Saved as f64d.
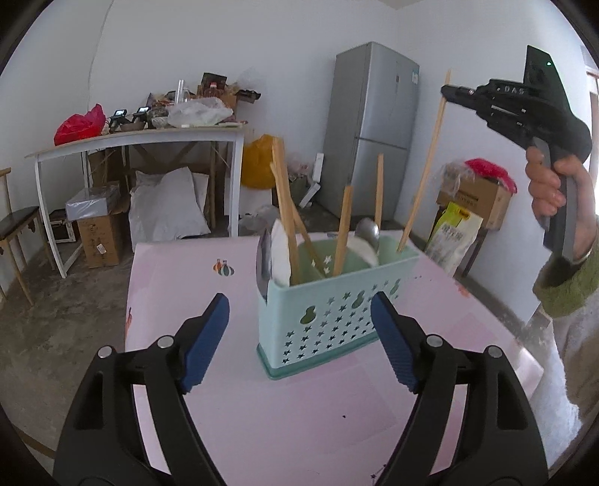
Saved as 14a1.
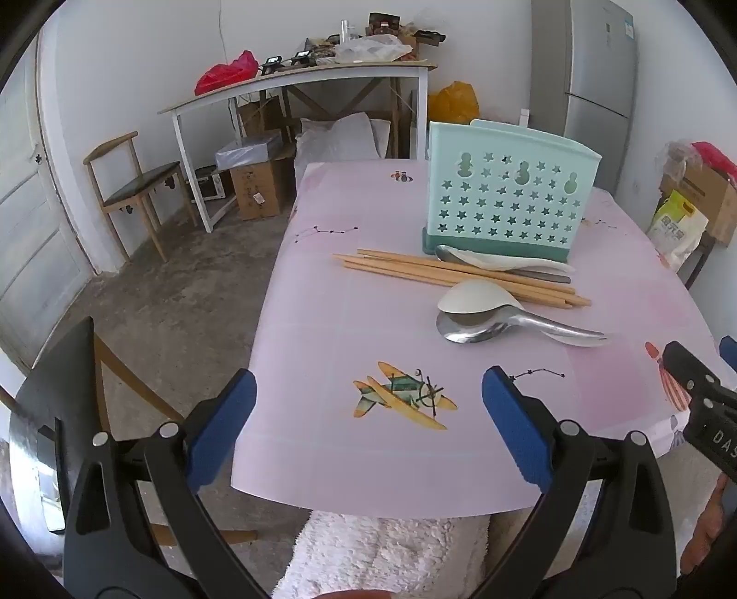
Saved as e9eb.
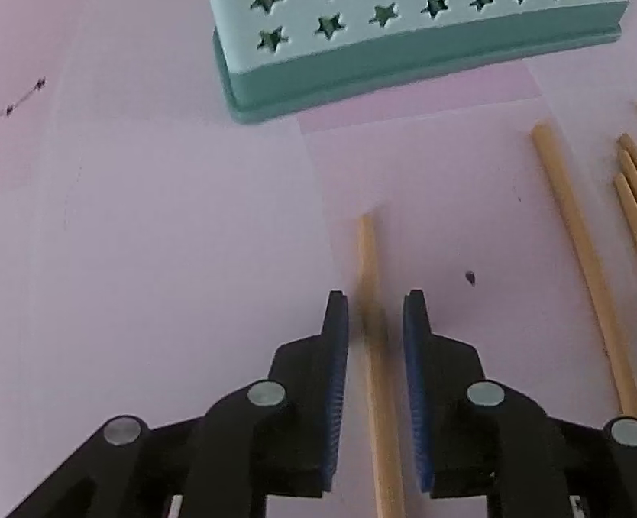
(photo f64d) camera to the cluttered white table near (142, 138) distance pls Looks like 65.9 cm.
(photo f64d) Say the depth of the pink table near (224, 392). Around 19.6 cm.
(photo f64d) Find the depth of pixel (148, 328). 24.3 cm.
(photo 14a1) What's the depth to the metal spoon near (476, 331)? I'd estimate 20.9 cm.
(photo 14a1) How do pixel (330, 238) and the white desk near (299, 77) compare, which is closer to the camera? Pixel (330, 238), I think.
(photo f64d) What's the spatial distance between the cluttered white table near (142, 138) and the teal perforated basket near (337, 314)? They're about 90.0 cm apart.
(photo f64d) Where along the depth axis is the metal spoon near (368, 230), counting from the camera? Around 23.6 cm.
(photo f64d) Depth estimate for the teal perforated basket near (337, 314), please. Roughly 21.2 cm from the viewpoint.
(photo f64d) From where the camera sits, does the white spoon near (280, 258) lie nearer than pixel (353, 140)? yes
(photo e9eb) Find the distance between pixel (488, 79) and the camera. About 16.2 cm from the camera.
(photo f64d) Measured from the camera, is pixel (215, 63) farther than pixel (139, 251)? yes
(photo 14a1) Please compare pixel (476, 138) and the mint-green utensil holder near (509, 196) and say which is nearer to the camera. Looks like pixel (476, 138).
